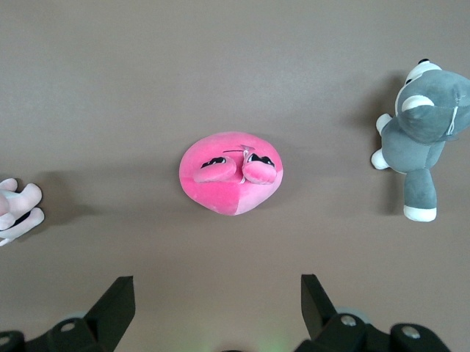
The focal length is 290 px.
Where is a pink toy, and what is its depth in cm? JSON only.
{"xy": [230, 170], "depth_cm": 41.5}
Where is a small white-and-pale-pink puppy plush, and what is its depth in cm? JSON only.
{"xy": [15, 204], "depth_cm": 54.9}
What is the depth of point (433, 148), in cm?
48.9
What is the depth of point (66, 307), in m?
0.668
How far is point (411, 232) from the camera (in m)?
0.619
